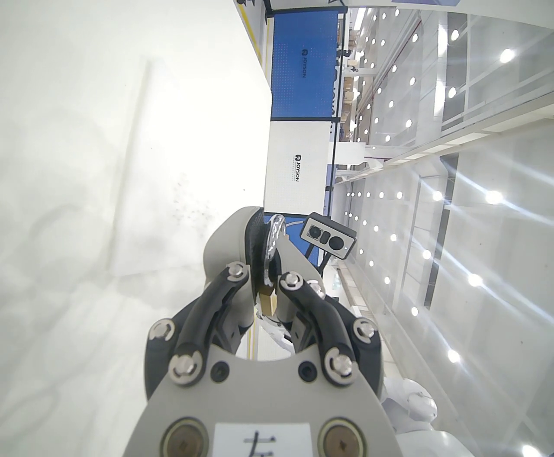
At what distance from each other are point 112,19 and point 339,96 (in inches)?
127.08

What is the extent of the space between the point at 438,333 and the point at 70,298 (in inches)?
290.36

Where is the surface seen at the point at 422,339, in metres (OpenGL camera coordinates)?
(4.352, -3.121, -5.587)

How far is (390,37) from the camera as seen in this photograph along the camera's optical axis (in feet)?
19.222

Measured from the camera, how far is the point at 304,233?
0.884 feet

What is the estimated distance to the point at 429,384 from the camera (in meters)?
5.265

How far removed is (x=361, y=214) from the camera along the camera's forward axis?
7.875m

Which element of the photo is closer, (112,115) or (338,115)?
(112,115)

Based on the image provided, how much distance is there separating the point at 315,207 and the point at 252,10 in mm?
2493

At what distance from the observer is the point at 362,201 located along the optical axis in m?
7.809

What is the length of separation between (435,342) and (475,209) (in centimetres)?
361.1

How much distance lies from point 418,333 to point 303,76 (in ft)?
23.099

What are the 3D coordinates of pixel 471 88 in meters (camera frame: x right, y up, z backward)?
(4.588, 3.183, -4.219)

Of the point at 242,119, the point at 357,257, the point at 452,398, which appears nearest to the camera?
the point at 242,119

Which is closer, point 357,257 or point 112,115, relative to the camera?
point 112,115

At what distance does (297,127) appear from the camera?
2924 mm

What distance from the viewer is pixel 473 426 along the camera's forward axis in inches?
157.91

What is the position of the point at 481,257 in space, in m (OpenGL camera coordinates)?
(4.734, -0.628, -4.303)

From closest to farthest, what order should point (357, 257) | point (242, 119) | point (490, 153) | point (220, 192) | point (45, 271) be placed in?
point (45, 271) < point (220, 192) < point (242, 119) < point (490, 153) < point (357, 257)

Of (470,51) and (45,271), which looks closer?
(45,271)

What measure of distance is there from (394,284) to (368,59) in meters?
7.546

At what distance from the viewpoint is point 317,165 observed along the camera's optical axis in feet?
9.758

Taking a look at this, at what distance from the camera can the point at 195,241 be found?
0.305 m
